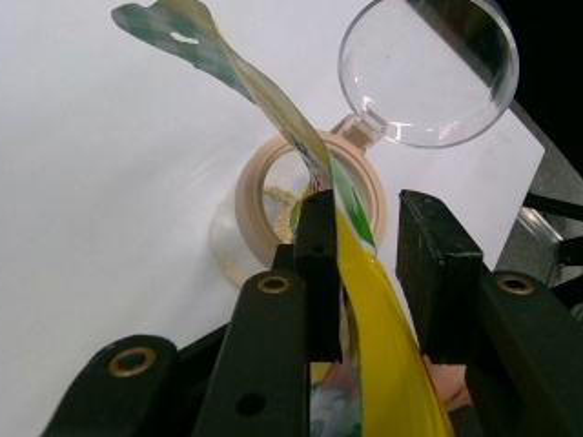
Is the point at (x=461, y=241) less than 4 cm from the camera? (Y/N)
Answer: N.
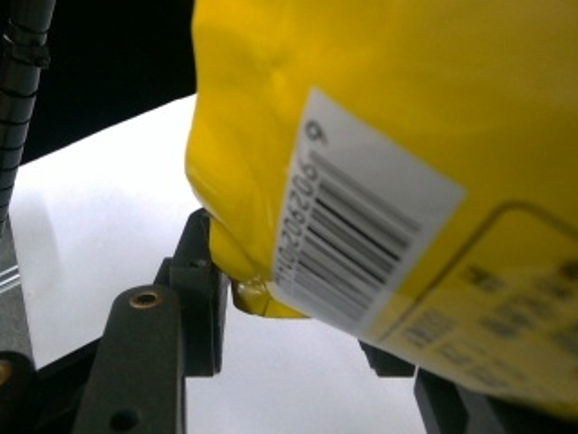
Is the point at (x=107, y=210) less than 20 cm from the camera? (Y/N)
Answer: N.
